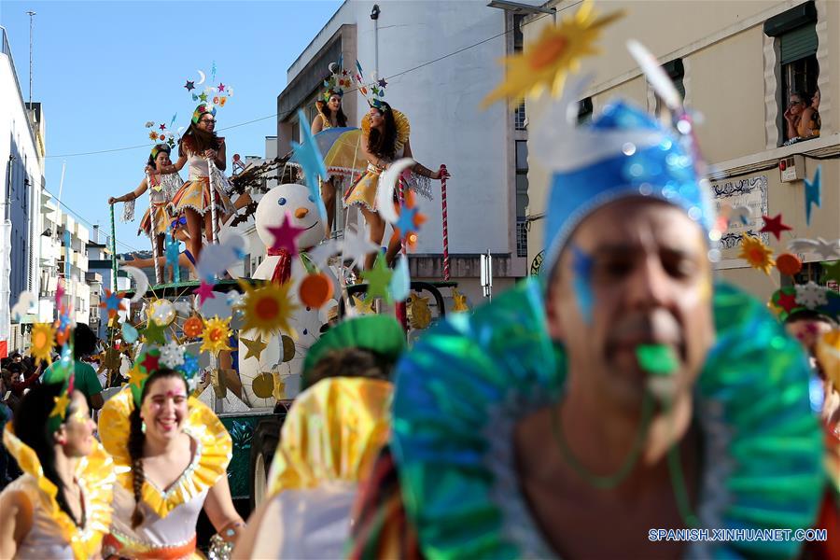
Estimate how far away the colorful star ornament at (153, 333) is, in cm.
585.2
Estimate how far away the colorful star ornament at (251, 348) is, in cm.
832.8
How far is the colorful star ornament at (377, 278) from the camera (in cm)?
382.8
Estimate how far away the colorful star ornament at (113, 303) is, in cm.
737.5
